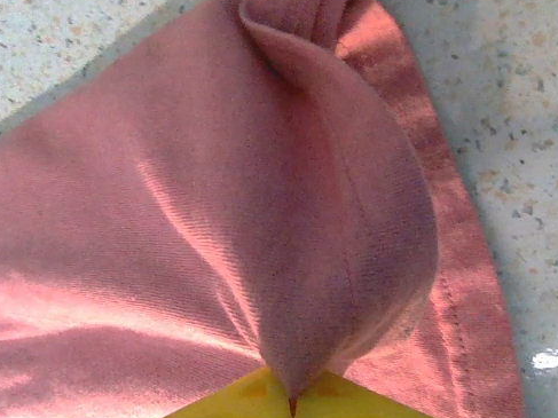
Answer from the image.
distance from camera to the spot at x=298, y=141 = 11.0cm
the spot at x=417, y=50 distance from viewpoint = 12.6cm
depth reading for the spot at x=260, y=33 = 12.0cm
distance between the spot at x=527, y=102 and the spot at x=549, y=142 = 1.2cm
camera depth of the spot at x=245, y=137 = 10.9cm
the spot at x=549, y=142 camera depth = 11.8cm
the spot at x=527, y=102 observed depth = 11.8cm
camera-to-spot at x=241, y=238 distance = 9.8cm
